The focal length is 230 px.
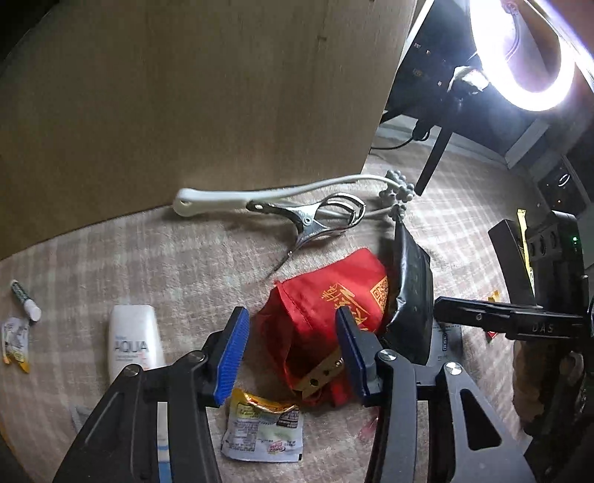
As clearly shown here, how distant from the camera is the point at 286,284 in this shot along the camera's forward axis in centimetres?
14.5

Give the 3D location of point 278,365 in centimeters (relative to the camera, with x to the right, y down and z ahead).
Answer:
(-1.0, 7.4, 13.7)

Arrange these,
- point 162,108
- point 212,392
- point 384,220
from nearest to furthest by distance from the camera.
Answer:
point 212,392 → point 162,108 → point 384,220

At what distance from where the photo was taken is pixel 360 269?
0.166 m

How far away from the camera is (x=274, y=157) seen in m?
0.193

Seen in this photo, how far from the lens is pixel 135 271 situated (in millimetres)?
158

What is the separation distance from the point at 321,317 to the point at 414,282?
0.276 feet

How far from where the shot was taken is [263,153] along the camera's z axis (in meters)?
0.187

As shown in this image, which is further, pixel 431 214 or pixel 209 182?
pixel 431 214

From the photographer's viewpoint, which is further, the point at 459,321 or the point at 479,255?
the point at 479,255

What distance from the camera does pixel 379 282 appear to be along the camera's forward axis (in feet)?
0.520

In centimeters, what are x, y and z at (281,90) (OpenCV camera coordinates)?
(-1.0, -12.4, 14.3)

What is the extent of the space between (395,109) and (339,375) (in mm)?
367

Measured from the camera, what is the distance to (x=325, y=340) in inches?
5.10

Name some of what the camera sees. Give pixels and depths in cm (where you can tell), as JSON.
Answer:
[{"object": "black foil bag", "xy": [411, 297], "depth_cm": 14.9}, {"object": "black container", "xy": [511, 261]}, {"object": "red pouch", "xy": [326, 308], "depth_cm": 13.7}, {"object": "wooden panel", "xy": [185, 93], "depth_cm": 11.9}, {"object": "white massager", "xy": [260, 193], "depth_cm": 19.0}]

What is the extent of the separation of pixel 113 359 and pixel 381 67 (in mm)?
312

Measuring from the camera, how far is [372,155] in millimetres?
295
